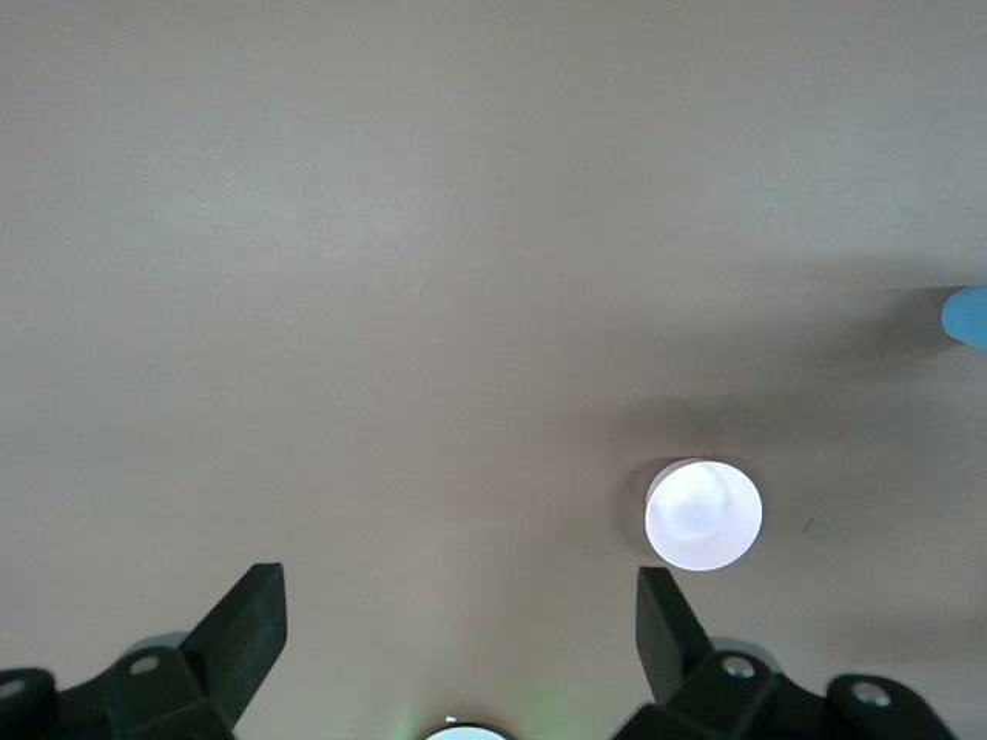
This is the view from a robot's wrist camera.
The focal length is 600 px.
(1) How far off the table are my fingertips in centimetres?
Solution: I'd estimate 45.9 centimeters.
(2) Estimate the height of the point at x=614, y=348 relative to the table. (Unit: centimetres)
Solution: It's 0.0 centimeters up.
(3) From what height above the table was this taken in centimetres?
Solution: The camera is at 60.8 centimeters.
